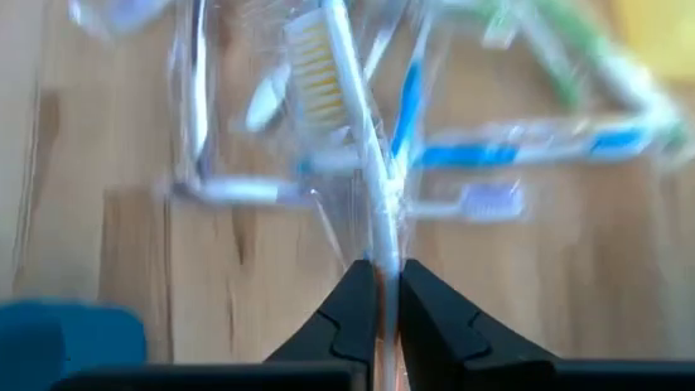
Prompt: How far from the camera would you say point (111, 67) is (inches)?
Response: About 9.6 inches.

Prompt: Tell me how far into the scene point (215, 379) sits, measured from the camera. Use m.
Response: About 0.034 meters.

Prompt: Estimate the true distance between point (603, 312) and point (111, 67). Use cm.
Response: About 30.0 centimeters.

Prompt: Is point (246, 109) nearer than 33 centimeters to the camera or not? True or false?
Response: True.

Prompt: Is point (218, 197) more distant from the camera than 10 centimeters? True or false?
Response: True.

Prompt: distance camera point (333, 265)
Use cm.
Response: About 20.8 centimeters.

